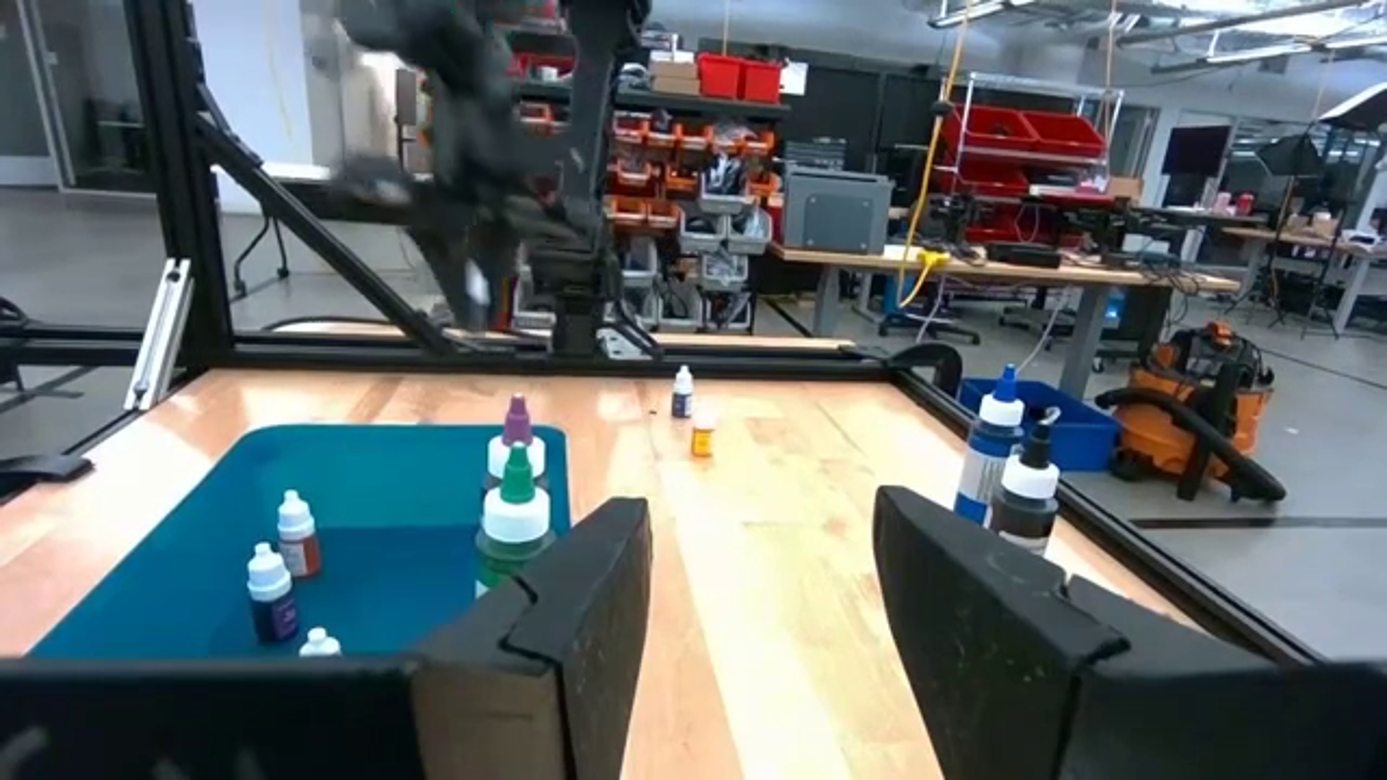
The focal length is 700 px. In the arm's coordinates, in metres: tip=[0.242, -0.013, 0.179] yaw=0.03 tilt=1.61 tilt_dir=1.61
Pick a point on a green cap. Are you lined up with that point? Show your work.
Green cap: at (516, 479)
Where the gripper would land, going straight down: below the picture
Gap right in the picture ≈ -0.082 m
Gap up in the picture ≈ 0.172 m
Picture right, in the arm's axes = (cos(yaw), sin(yaw)) = (cos(0.03), sin(0.03)) = (1.000, 0.030)
Picture up, in the arm's axes = (-sin(yaw), cos(yaw)) = (-0.030, 1.000)
Move = gap right * picture right + gap up * picture up = -0.082 * (1.000, 0.030) + 0.172 * (-0.030, 1.000) = (-0.087, 0.170) m
Goal = tip + move = (0.242, -0.013) + (-0.087, 0.170) = (0.155, 0.157) m
Distance to move = sqrt((-0.087)^2 + 0.170^2) = 0.191 m
Lined up (within 0.02 m)? 0.191 >= 0.02, so no
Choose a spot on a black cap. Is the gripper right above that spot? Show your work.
Black cap: at (1036, 443)
Where the gripper would land, going straight down: below the picture
Gap right in the picture ≈ 0.181 m
Gap up in the picture ≈ 0.260 m
Picture right, in the arm's axes = (cos(yaw), sin(yaw)) = (cos(0.03), sin(0.03)) = (1.000, 0.030)
Picture up, in the arm's axes = (-sin(yaw), cos(yaw)) = (-0.030, 1.000)
Move = gap right * picture right + gap up * picture up = 0.181 * (1.000, 0.030) + 0.260 * (-0.030, 1.000) = (0.173, 0.265) m
Goal = tip + move = (0.242, -0.013) + (0.173, 0.265) = (0.415, 0.252) m
Distance to move = sqrt(0.173^2 + 0.265^2) = 0.316 m
Lined up (within 0.02 m)? 0.316 >= 0.02, so no
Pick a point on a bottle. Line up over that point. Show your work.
Bottle: at (271, 592)
Where the gripper would land, going straight down: below the picture
Gap right in the picture ≈ -0.204 m
Gap up in the picture ≈ 0.185 m
Picture right, in the arm's axes = (cos(yaw), sin(yaw)) = (cos(0.03), sin(0.03)) = (1.000, 0.030)
Picture up, in the arm's axes = (-sin(yaw), cos(yaw)) = (-0.030, 1.000)
Move = gap right * picture right + gap up * picture up = -0.204 * (1.000, 0.030) + 0.185 * (-0.030, 1.000) = (-0.210, 0.179) m
Goal = tip + move = (0.242, -0.013) + (-0.210, 0.179) = (0.032, 0.166) m
Distance to move = sqrt((-0.210)^2 + 0.179^2) = 0.276 m
Lined up before moving (within 0.02 m)? 0.276 >= 0.02, so no
